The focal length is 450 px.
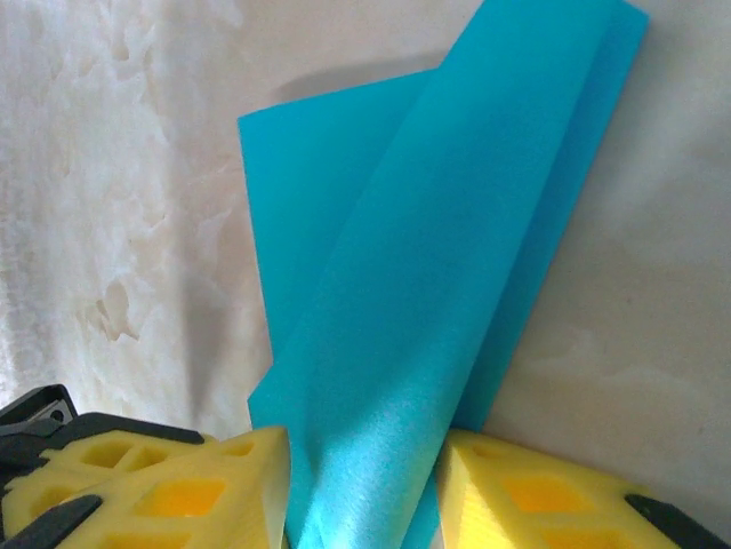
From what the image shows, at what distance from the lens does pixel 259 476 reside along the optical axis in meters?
0.07

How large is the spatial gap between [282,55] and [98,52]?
0.375 feet

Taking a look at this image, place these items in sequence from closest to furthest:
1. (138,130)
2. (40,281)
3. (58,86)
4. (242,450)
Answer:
(242,450)
(138,130)
(58,86)
(40,281)

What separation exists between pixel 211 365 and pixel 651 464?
12.8cm

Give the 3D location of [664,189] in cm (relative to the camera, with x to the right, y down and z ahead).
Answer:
(4.2, -1.3, 6.2)

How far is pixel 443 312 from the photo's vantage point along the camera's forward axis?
76mm

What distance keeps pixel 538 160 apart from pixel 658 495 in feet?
0.18

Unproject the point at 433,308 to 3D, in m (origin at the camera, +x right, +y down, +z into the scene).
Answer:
(0.012, 0.005, 0.077)

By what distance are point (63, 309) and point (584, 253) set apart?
0.28m

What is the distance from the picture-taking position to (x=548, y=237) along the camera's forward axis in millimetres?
72

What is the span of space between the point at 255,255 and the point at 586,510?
0.321ft

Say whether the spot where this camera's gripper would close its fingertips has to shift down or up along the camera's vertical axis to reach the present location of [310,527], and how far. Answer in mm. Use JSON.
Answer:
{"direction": "down", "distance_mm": 21}

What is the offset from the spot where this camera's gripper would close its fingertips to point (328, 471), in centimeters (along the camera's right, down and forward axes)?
(-0.8, 0.5, 0.1)

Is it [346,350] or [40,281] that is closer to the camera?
[346,350]

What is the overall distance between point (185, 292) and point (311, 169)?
81mm

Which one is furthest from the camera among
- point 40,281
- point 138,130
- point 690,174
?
point 40,281

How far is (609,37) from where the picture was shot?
62 mm

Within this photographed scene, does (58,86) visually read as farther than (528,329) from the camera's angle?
Yes

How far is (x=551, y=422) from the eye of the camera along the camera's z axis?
0.255ft

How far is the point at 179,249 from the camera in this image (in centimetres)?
15.6

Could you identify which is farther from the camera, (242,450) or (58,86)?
(58,86)

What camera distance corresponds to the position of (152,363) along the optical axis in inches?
7.29

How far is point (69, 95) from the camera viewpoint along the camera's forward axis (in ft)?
0.67

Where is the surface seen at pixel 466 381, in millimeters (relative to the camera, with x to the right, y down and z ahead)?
(19, 19, 84)

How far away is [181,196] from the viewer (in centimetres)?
15.0

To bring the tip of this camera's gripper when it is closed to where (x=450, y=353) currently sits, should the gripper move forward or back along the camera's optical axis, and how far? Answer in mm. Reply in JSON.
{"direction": "back", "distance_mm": 17}

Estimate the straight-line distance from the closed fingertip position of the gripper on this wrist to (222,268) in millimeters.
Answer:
75
